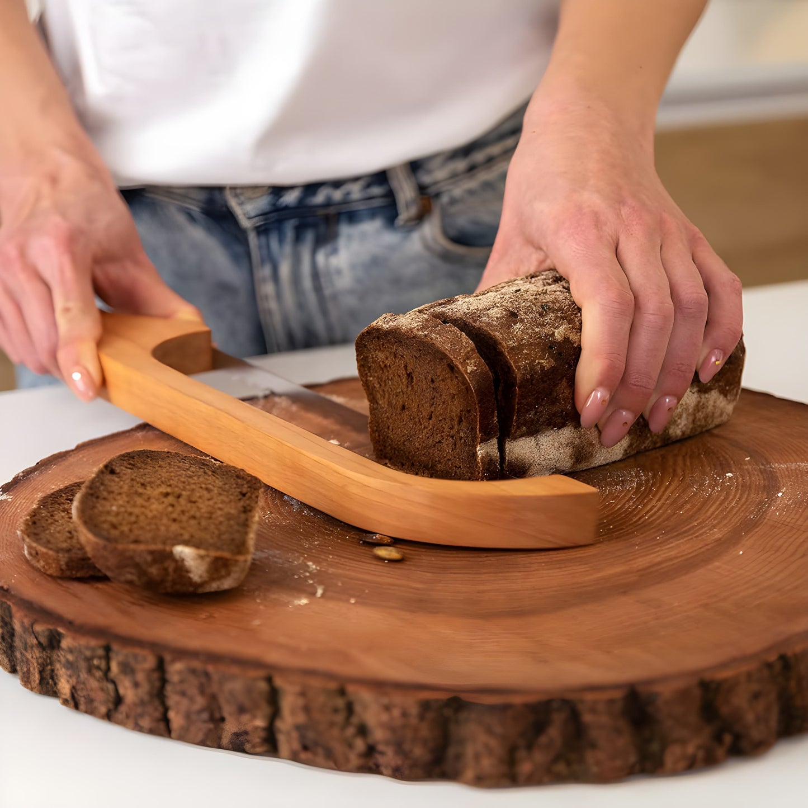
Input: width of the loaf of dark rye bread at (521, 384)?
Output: 8.6 cm.
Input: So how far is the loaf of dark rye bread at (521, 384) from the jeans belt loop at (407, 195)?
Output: 25.4 cm.
